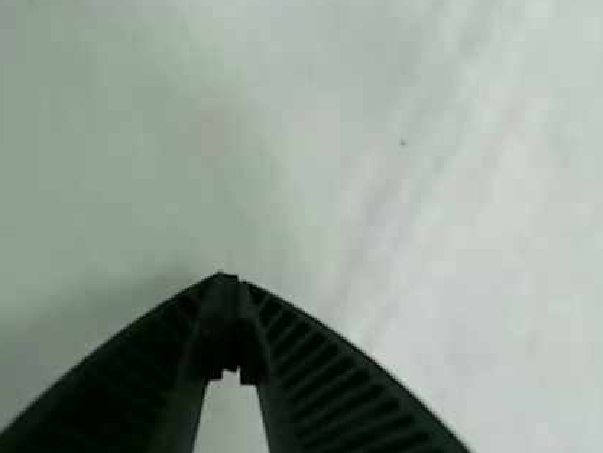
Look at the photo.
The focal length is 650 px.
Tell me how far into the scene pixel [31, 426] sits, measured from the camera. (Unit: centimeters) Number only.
9
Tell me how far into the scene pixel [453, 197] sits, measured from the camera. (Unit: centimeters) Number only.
13
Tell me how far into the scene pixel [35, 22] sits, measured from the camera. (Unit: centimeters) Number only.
13
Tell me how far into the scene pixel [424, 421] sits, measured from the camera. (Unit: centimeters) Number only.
9
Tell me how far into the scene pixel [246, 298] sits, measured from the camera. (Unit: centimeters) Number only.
12
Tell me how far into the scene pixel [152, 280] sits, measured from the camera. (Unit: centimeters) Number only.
14
